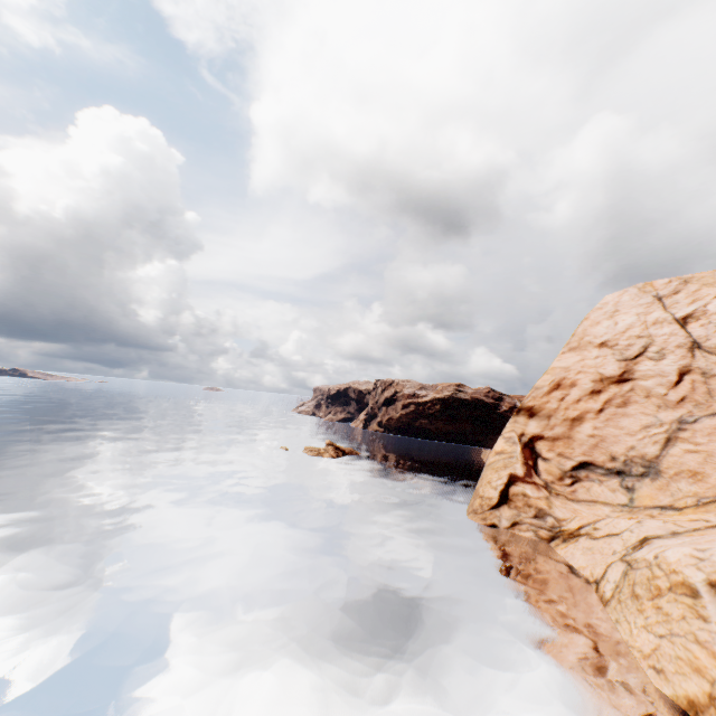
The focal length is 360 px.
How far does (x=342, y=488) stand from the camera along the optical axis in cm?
3922

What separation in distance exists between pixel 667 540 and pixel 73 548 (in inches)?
1367

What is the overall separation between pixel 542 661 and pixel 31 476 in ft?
136

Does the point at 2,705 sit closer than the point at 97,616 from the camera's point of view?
Yes

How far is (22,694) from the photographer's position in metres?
11.3

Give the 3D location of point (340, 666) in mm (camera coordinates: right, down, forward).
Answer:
(-671, 11919, 13844)

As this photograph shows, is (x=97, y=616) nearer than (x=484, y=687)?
No

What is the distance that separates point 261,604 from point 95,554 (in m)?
10.6

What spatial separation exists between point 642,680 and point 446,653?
7.99m

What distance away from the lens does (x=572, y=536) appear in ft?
91.3

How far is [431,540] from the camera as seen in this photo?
27.1 m

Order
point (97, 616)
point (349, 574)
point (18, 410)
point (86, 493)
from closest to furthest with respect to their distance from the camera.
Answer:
point (97, 616) → point (349, 574) → point (86, 493) → point (18, 410)

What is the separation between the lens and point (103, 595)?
16.6 meters

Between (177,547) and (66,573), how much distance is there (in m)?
5.38

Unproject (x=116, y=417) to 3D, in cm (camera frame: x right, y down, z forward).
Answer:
(-5139, 1276, 7631)

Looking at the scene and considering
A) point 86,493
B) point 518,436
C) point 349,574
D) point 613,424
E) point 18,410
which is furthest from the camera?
point 18,410

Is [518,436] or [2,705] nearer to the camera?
[2,705]

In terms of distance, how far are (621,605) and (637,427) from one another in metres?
21.9

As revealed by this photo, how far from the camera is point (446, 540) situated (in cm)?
2741

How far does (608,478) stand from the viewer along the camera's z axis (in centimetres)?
3475

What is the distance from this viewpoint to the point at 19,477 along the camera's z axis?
3203 centimetres

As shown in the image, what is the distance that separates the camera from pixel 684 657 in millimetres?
14117

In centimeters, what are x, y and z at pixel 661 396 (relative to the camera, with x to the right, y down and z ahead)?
(2985, 379, 3519)
